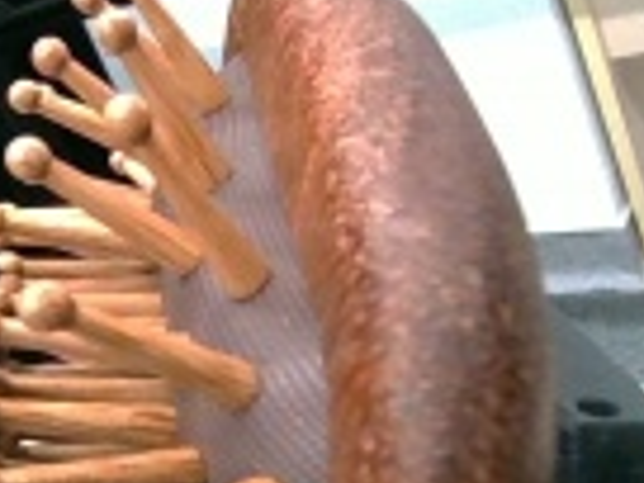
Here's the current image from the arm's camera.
the spot at pixel (262, 286) depth estimate: 8.5 cm
larger camera distance the spot at pixel (248, 433) or the spot at pixel (580, 319): The spot at pixel (580, 319)
measured distance the spot at pixel (390, 447) to the spot at pixel (414, 314): 0.8 cm
sensor-to-spot at pixel (390, 447) distance: 6.4 cm
